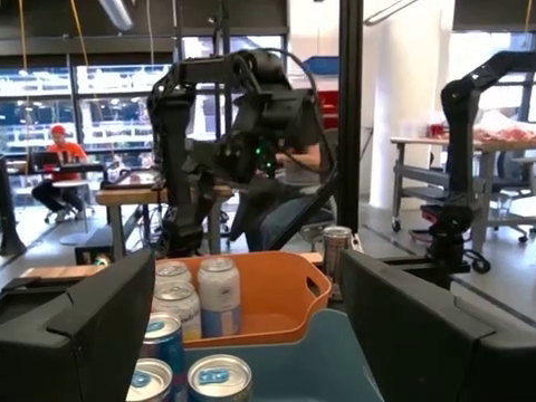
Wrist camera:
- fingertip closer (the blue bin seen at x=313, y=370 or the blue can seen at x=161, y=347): blue can
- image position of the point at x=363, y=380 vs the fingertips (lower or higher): lower
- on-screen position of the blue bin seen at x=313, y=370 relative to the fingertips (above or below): below
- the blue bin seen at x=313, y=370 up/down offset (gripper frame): down by 11.2 inches
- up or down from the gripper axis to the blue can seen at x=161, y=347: down
